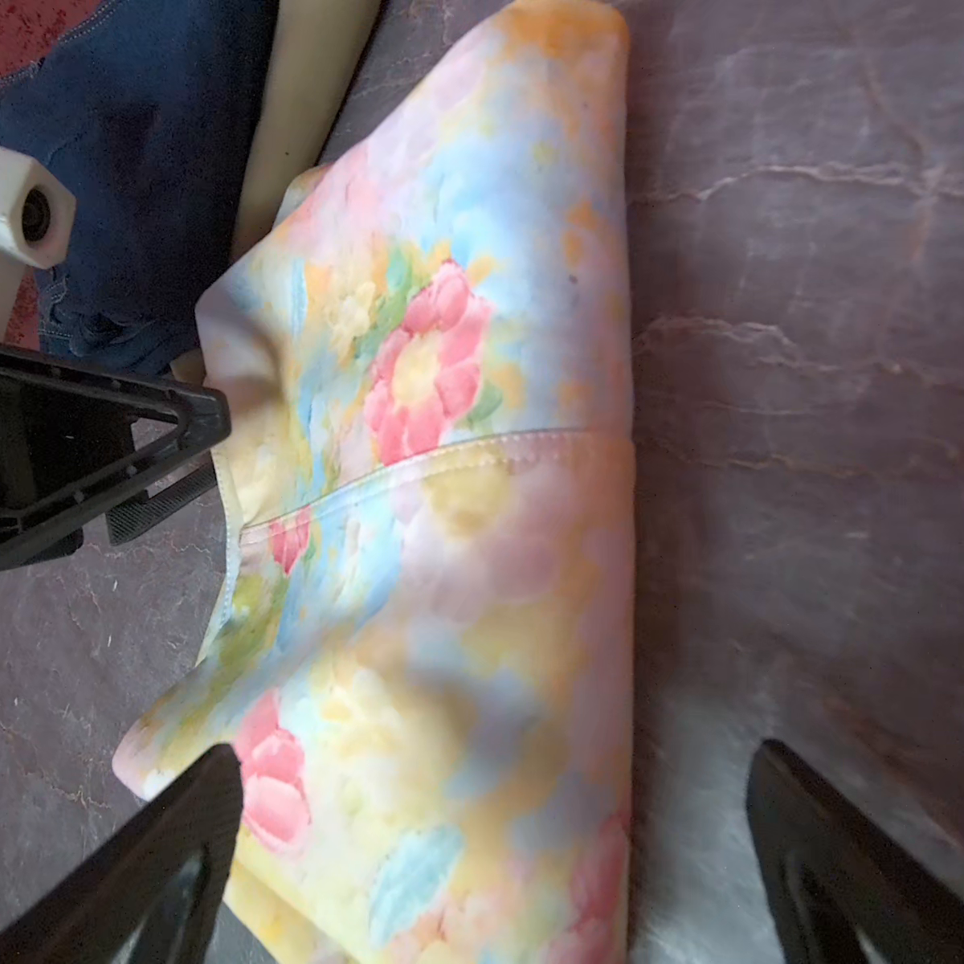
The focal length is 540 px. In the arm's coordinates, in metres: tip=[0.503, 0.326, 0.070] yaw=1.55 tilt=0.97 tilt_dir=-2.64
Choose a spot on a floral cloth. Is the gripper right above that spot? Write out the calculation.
Floral cloth: at (407, 677)
Going straight down, the gripper lands at: (518, 772)
Offset right in the image ≈ -0.023 m
Offset up in the image ≈ 0.016 m
Image right, in the arm's axes = (cos(yaw), sin(yaw)) = (cos(1.55), sin(1.55)) = (0.021, 1.000)
Image up, in the arm's axes = (-sin(yaw), cos(yaw)) = (-1.000, 0.021)
Move = offset right × image right + offset up × image up = -0.023 × (0.021, 1.000) + 0.016 × (-1.000, 0.021) = (-0.016, -0.023) m
Target = tip + move = (0.503, 0.326) + (-0.016, -0.023) = (0.487, 0.303) m
Length of the move = √((-0.016)² + (-0.023)²) = 0.028 m
Lined up (within 0.02 m)? 0.028 ≥ 0.02, so no
